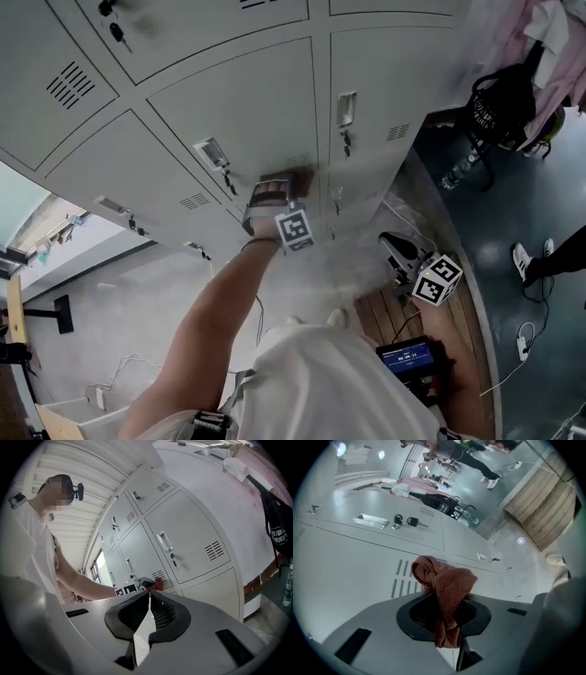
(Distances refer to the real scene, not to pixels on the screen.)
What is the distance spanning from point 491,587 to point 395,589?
301mm

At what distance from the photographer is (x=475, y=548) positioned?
0.302 meters

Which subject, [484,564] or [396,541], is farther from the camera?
[484,564]

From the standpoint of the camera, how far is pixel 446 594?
0.274ft

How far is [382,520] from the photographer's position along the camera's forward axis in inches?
5.33

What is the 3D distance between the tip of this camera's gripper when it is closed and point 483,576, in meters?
0.185

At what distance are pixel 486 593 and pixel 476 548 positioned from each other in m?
0.208

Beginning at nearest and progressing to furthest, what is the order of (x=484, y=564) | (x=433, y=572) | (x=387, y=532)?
(x=433, y=572) → (x=387, y=532) → (x=484, y=564)

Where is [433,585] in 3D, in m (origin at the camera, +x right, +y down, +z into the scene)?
(-0.010, 0.043, 0.097)

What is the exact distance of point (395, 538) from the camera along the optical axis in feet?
0.430

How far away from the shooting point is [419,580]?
0.110 m

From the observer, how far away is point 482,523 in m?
0.826

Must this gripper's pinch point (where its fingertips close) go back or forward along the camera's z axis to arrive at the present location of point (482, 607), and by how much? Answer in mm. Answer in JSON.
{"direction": "back", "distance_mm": 56}

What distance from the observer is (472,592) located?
0.517 ft

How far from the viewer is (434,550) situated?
0.551 feet

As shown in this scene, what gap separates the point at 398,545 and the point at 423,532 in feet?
0.269

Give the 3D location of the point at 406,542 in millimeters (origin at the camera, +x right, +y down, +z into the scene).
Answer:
(-73, -31, 140)

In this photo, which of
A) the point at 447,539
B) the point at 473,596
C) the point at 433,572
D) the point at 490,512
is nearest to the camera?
the point at 473,596

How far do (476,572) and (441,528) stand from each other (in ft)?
0.656

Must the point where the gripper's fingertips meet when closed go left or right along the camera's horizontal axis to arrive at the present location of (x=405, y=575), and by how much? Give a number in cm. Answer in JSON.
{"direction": "left", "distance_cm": 6.6}

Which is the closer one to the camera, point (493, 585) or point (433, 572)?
point (433, 572)

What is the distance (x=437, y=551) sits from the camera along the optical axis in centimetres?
17.2

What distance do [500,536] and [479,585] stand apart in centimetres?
101.5

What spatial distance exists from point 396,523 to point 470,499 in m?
1.700

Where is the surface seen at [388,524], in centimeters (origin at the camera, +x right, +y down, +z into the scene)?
(-12.9, -8.2, 14.0)

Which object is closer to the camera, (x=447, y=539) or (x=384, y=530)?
(x=384, y=530)

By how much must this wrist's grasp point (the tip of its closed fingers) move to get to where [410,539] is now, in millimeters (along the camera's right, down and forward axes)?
(-76, -94, 40)
